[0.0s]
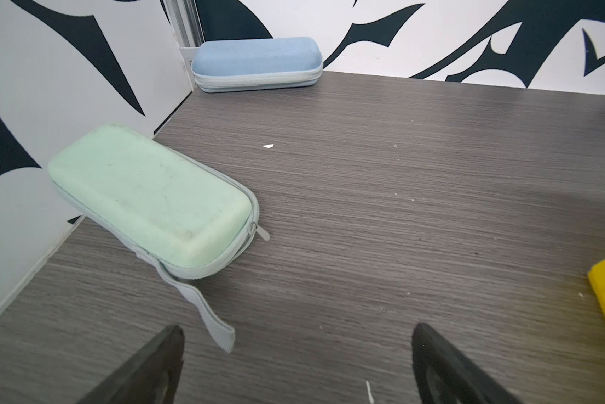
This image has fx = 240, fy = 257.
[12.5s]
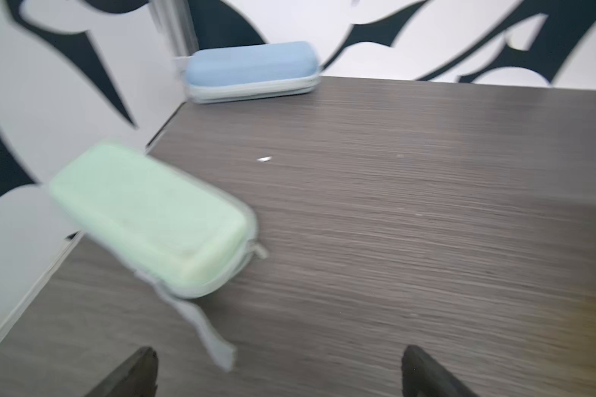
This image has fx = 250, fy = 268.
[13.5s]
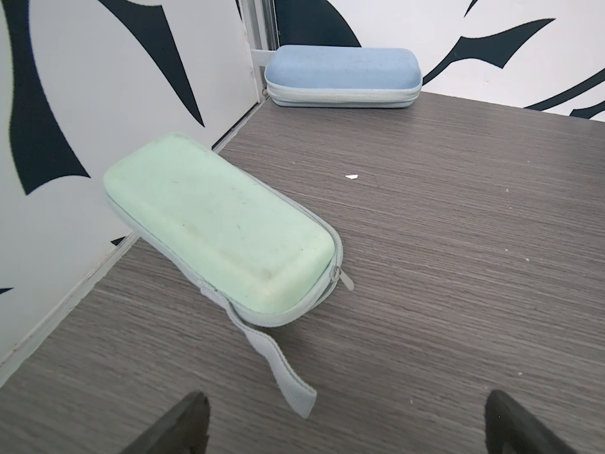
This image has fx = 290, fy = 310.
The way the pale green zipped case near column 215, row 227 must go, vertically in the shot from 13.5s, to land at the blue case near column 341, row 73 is up.
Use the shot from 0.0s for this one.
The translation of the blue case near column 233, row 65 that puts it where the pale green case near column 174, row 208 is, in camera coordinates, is 0.002m to the left, 0.174m down and 0.154m back.
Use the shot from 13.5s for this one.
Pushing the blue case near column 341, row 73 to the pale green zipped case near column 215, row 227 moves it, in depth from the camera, closer
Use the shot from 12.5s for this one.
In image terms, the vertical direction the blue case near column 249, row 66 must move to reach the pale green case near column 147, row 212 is down.
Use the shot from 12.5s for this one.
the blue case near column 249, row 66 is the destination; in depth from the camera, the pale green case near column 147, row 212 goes farther
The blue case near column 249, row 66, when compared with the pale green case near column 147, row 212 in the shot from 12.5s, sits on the right.
